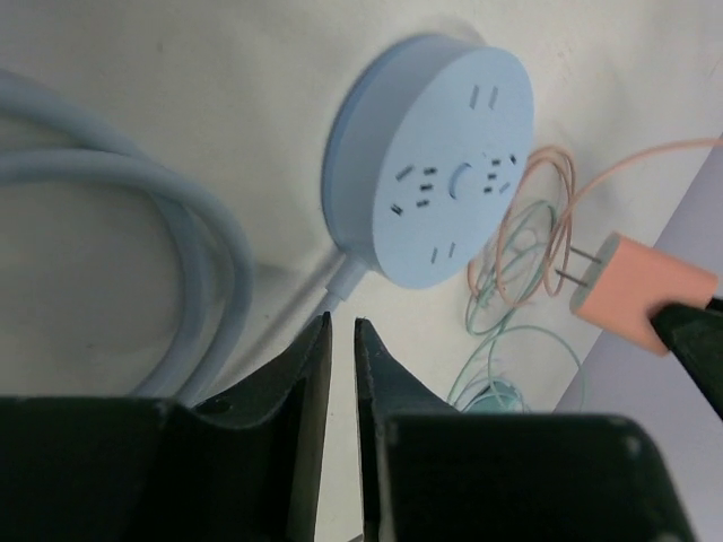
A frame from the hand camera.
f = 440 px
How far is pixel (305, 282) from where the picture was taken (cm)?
19
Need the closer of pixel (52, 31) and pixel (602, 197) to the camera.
pixel (52, 31)
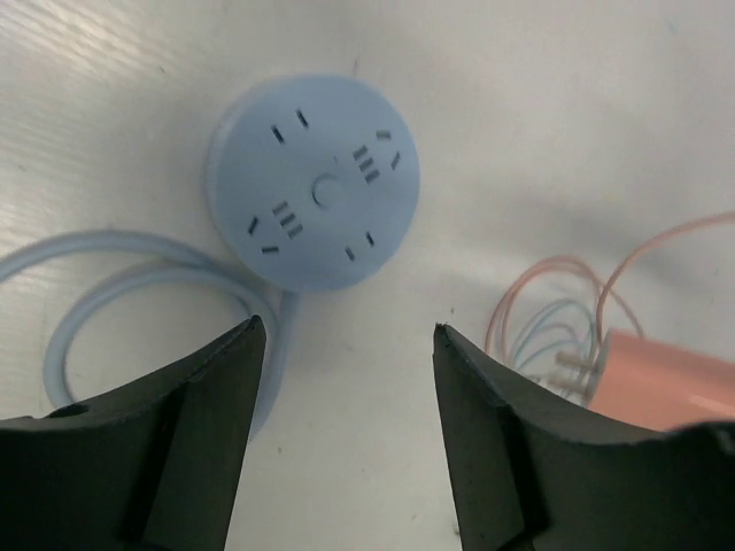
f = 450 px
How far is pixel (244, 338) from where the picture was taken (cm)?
13
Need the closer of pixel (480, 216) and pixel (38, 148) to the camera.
pixel (38, 148)
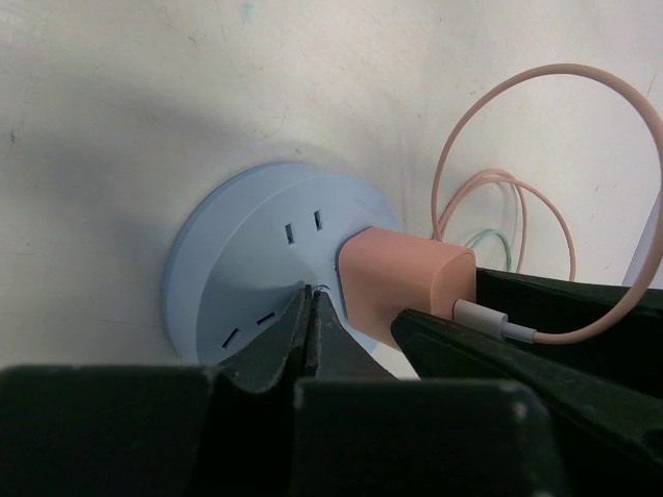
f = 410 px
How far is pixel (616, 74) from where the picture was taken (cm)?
37
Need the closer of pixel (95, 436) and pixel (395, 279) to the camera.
pixel (95, 436)
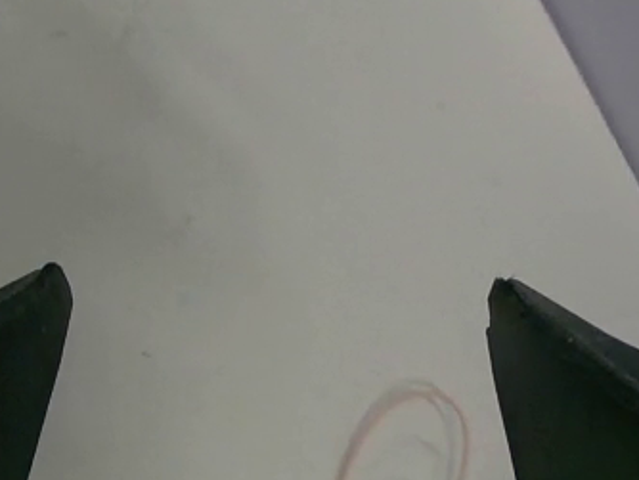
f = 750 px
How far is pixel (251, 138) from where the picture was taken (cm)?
36
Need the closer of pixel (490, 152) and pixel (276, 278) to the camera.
pixel (276, 278)
